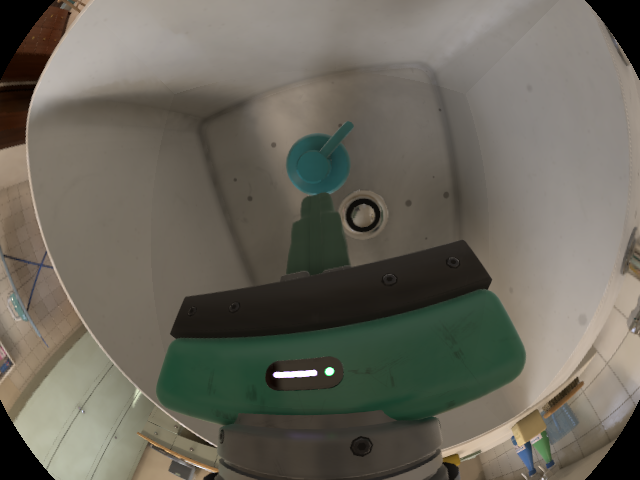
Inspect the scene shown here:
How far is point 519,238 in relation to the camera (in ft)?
0.657

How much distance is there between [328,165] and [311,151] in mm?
17

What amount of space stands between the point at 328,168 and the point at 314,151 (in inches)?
0.66

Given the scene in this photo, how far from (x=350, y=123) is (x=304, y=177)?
55 millimetres

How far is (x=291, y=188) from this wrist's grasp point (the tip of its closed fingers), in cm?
22.4

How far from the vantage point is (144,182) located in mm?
203

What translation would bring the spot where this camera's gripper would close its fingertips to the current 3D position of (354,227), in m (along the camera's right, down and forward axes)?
(0.062, 0.001, 0.228)

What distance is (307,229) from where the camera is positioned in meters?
0.112

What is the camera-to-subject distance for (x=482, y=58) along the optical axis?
145mm

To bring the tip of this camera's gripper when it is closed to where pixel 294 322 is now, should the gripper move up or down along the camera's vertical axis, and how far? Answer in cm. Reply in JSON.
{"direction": "down", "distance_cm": 4.6}

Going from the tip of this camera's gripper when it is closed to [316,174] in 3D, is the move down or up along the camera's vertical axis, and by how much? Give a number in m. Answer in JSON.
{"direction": "up", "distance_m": 0.026}

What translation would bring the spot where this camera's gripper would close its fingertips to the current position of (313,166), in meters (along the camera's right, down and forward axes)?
(-0.004, -0.032, 0.005)

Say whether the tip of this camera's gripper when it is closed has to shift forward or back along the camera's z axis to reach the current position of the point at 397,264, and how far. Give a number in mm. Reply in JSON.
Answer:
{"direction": "back", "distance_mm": 88}

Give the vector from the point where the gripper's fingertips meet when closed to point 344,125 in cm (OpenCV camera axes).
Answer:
(1.9, -6.2, -0.5)

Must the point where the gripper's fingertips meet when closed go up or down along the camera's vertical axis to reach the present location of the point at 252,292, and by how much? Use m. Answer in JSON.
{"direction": "down", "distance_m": 0.042}

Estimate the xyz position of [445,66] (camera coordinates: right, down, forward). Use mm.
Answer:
(200, -276, 222)

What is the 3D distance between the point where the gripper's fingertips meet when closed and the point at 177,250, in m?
0.222

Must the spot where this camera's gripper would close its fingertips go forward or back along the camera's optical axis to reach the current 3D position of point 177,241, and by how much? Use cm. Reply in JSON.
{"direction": "forward", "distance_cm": 10.3}

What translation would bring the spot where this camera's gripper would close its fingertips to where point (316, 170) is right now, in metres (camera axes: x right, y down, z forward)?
(-0.002, -0.029, 0.006)

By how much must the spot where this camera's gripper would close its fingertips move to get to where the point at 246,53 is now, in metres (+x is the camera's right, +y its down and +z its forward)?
(-0.083, -0.188, 0.019)
